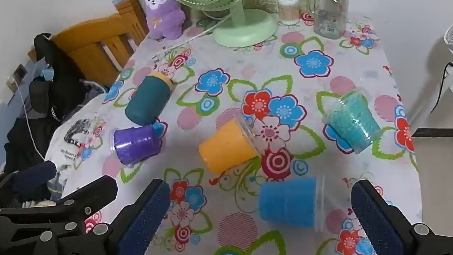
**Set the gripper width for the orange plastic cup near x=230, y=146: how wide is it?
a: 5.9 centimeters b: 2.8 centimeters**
a: 5.9 centimeters

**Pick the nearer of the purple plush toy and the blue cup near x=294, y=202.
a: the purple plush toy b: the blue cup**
b: the blue cup

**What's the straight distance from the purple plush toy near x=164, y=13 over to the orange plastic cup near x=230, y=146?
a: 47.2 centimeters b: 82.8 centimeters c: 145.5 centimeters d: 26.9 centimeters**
a: 47.2 centimeters

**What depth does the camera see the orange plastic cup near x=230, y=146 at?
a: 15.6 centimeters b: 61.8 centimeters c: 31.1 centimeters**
c: 31.1 centimeters

